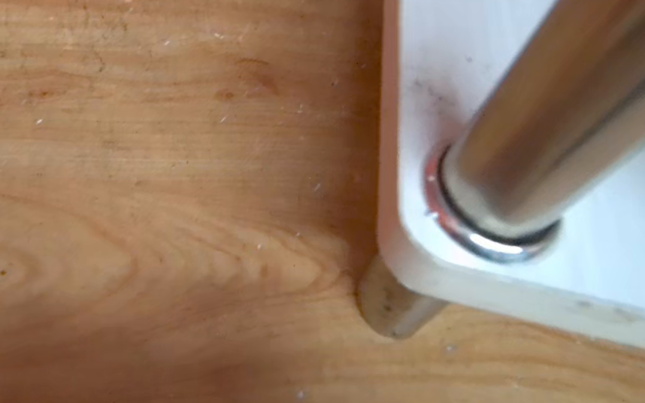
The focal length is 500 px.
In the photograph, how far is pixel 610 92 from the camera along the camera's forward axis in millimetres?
87

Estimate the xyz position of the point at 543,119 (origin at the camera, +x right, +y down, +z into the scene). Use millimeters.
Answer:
(36, -14, 95)

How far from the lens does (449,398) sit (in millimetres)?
168

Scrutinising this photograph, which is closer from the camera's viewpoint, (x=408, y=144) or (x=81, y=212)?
(x=408, y=144)

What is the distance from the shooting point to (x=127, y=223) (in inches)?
6.47

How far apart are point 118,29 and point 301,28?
83 millimetres

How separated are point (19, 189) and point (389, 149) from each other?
0.124m

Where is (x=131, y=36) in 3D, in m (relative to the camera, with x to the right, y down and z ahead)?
(-0.083, -0.068, 0.205)

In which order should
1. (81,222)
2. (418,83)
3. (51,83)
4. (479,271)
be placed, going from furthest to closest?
1. (51,83)
2. (81,222)
3. (418,83)
4. (479,271)

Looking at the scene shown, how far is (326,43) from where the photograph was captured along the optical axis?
9.09 inches

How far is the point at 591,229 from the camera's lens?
0.127m

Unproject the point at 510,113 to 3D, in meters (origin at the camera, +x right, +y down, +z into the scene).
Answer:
(0.032, -0.016, 0.101)

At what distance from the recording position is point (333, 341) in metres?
0.166

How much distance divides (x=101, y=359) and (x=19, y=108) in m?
0.098

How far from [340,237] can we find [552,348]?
0.072 m

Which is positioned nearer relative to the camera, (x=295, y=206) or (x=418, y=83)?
(x=418, y=83)

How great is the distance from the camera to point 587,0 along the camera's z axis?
83mm

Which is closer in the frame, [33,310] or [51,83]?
[33,310]

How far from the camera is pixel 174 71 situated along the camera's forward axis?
0.201 meters

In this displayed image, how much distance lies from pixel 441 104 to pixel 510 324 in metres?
0.084

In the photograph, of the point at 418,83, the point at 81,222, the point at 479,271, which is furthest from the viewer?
the point at 81,222

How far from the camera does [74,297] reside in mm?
148

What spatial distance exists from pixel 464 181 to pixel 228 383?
0.283 feet
